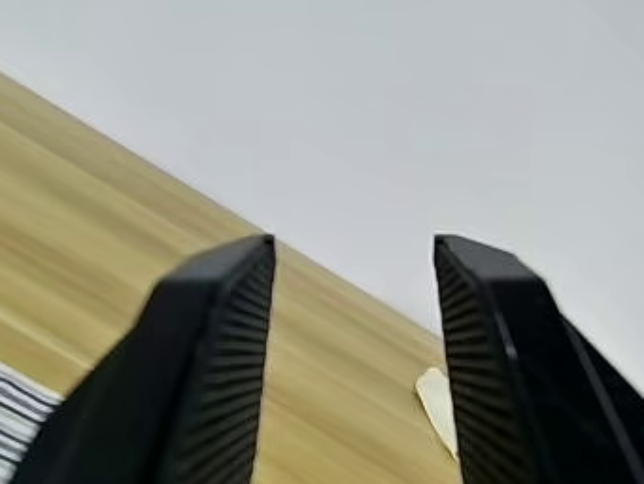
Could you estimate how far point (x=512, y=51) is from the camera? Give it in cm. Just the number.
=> 68.5
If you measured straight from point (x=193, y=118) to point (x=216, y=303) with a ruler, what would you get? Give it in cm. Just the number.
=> 65.1
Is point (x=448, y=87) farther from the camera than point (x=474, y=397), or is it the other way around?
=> point (x=448, y=87)
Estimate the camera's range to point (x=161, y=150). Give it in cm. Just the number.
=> 69.3
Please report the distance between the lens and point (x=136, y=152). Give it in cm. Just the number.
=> 69.5
